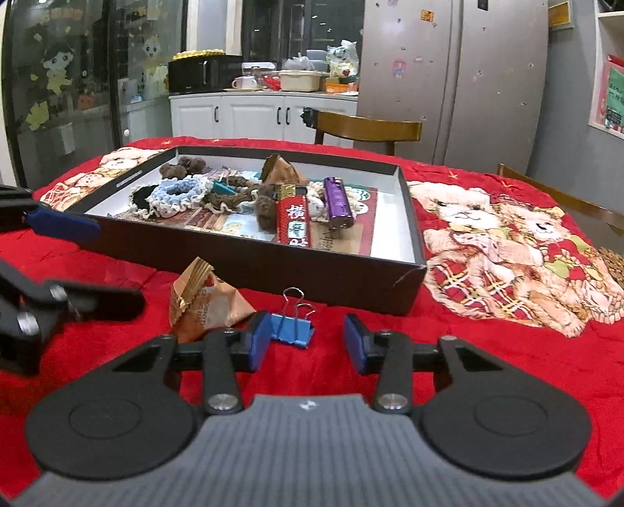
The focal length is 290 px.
- Give the depth of the red tablecloth seen at 520,341 relative to the camera. Reply in plain English.
- The picture puts the red tablecloth seen at 520,341 at a depth of 16.0 cm.
- What is the depth value of the spot at 268,382? Reply in plain English.
- The camera sees the spot at 268,382 at a depth of 14.1 cm.
- the box seen at 250,265 vs the spot at 529,96, which is further away
Reply in plain English.
- Of the box seen at 250,265 and the spot at 529,96, the more distant from the viewpoint is the spot at 529,96.
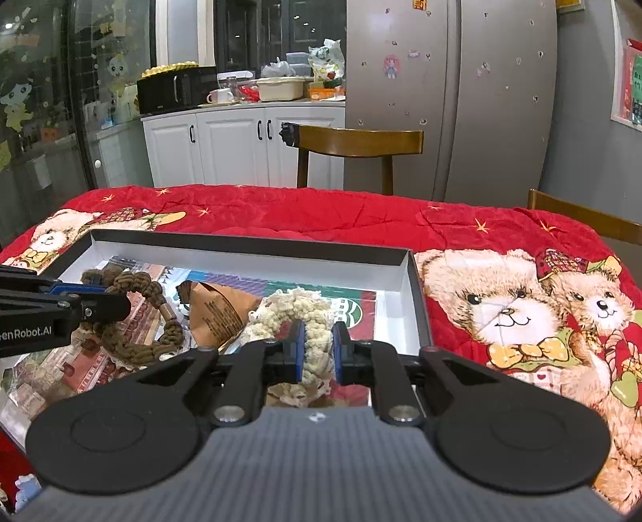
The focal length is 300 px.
- Give the depth of the brown paper snack packet seen at 217,311 relative to the camera. Reply in plain English.
- The picture puts the brown paper snack packet seen at 217,311 at a depth of 16.9 cm.
- What is the depth value of the spot at 313,369? Reply in plain English.
- The camera sees the spot at 313,369 at a depth of 12.8 cm.
- the spot at 552,214 vs the spot at 416,164, which is further away
Reply in plain English.
- Of the spot at 552,214 and the spot at 416,164, the more distant from the viewpoint is the spot at 416,164.
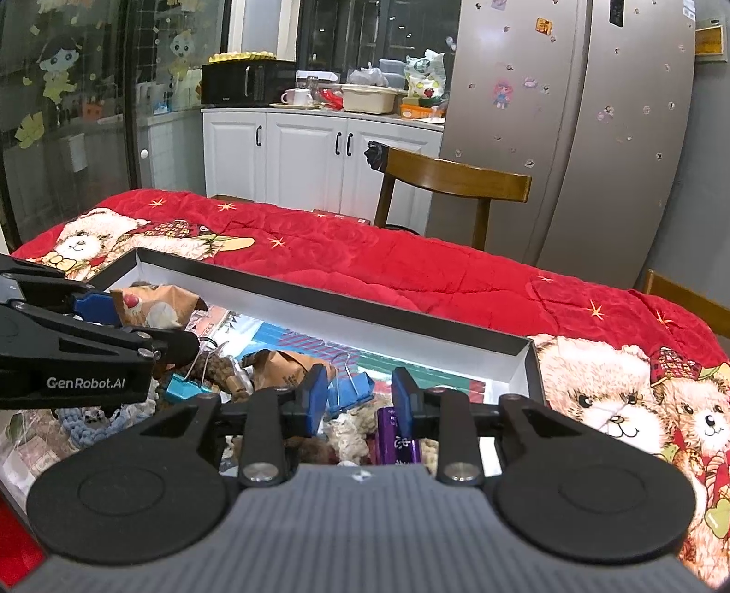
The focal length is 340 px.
- Give the depth of the spot at 502,90 relative to the camera. Reply in plain English.
- The picture puts the spot at 502,90 at a depth of 91.8 cm.
- What is the depth value of the box seen at 320,292? Reply in plain English.
- The camera sees the box seen at 320,292 at a depth of 22.8 cm.
- the spot at 526,450 vs the spot at 434,217, which is further away
Reply in plain English.
- Of the spot at 526,450 and the spot at 434,217, the more distant from the viewpoint is the spot at 434,217.
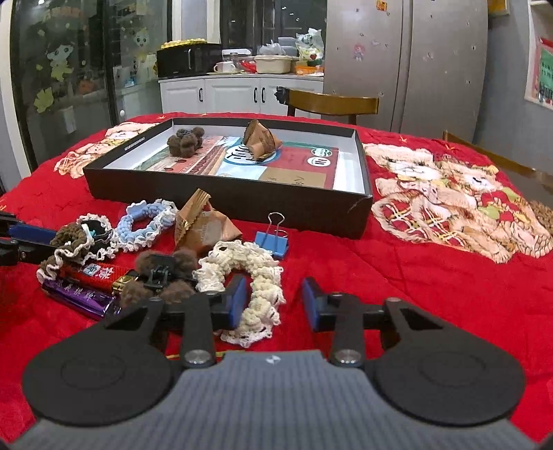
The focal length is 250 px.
- Give the depth of the fridge seen at 404,62 relative to the camera. Reply in plain English.
- The picture puts the fridge seen at 404,62 at a depth of 102.3 cm.
- What is the depth value of the spot at 412,42? Reply in plain English.
- The camera sees the spot at 412,42 at a depth of 94.1 cm.
- the spot at 99,195 vs the blue binder clip seen at 273,241, which is further away
Reply in plain English.
- Of the spot at 99,195 and the blue binder clip seen at 273,241, the more distant from the viewpoint is the spot at 99,195.
